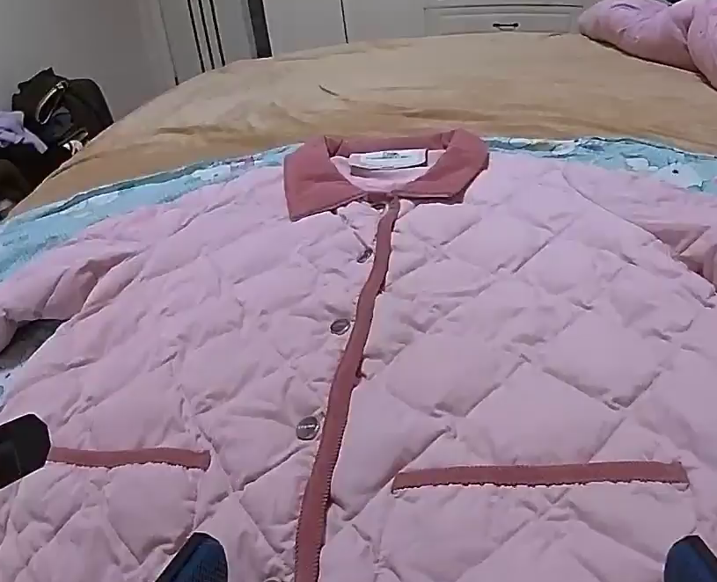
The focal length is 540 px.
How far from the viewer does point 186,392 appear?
0.338 m

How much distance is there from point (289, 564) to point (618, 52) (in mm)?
1641

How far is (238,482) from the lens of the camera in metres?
0.268

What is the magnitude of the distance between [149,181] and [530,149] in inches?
22.60

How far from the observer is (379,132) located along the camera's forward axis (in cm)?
80.0

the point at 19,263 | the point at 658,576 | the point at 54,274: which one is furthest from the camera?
the point at 19,263

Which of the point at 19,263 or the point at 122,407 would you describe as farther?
the point at 19,263

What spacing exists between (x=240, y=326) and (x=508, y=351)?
199 mm

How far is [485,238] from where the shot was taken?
0.452 metres

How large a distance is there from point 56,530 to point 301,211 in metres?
0.382

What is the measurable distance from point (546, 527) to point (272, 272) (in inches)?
12.83

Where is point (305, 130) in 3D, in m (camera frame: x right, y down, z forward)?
(-0.092, -0.268, 0.870)

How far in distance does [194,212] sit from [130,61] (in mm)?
3123

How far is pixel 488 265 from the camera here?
41.6cm

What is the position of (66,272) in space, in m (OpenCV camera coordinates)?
(-0.291, -0.030, 0.482)

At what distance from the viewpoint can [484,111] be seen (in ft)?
2.723

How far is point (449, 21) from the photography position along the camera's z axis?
2.512 meters

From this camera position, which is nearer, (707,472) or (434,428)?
(707,472)

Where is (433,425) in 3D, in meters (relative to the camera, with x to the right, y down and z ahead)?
(0.039, 0.071, 0.278)

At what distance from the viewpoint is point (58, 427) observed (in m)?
0.328

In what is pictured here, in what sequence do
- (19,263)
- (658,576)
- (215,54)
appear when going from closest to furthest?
(658,576) → (19,263) → (215,54)

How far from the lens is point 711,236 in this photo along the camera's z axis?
36.2cm

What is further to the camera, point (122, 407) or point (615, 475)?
point (122, 407)
